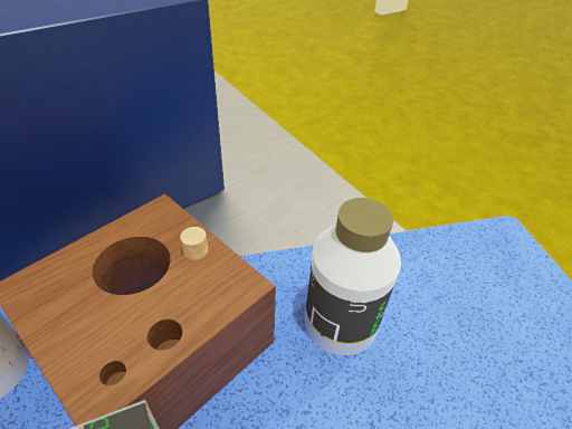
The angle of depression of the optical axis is 44 degrees.
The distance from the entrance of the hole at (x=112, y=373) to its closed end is 1.2 centimeters.
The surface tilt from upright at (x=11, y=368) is 1 degree.
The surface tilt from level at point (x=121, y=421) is 0 degrees.
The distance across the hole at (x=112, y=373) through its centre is 1.2 centimeters.
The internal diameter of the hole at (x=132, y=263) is 4.5 centimeters.
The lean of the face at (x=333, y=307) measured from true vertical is 0 degrees.
